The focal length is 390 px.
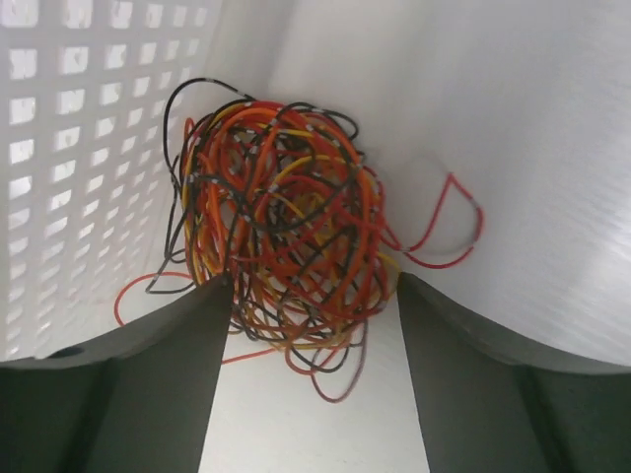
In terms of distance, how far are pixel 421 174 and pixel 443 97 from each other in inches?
1.28

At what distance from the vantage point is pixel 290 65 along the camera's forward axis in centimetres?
18.8

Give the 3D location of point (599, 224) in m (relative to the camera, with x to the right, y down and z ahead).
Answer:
(0.104, -0.003, 0.146)

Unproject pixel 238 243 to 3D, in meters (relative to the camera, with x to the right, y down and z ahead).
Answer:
(-0.037, 0.005, 0.171)

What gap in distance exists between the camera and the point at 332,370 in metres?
0.22

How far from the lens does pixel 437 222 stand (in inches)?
6.79

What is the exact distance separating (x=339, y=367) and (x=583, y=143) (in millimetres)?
157

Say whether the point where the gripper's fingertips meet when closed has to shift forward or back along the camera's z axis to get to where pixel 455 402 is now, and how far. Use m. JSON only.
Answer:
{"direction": "back", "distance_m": 0.051}

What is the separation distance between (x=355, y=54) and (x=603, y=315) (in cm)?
14.8

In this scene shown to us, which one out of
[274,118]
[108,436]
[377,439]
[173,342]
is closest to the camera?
[108,436]

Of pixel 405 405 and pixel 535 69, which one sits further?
pixel 405 405

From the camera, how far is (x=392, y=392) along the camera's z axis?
8.16 inches

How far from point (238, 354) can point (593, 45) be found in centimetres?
23.8

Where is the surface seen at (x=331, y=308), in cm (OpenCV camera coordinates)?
(0.4, 3.2, 16.6)

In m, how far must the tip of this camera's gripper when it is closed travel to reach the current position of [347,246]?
0.02

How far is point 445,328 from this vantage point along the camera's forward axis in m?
0.11

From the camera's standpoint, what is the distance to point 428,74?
0.16 metres

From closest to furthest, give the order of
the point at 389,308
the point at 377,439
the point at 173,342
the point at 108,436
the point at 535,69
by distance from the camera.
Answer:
1. the point at 108,436
2. the point at 173,342
3. the point at 535,69
4. the point at 389,308
5. the point at 377,439

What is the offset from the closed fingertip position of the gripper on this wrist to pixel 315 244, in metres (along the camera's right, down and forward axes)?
(-0.001, -0.013, 0.017)

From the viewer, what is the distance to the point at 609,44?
13.4 cm

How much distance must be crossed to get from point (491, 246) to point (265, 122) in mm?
112

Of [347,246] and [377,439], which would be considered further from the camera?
[377,439]

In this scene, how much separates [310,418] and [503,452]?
0.609 ft

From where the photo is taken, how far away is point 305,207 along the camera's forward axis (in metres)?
0.17

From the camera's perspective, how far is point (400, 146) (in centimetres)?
17.3

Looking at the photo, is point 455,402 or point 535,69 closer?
point 455,402

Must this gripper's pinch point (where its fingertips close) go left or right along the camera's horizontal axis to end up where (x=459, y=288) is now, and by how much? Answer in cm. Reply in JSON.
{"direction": "right", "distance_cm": 6.4}
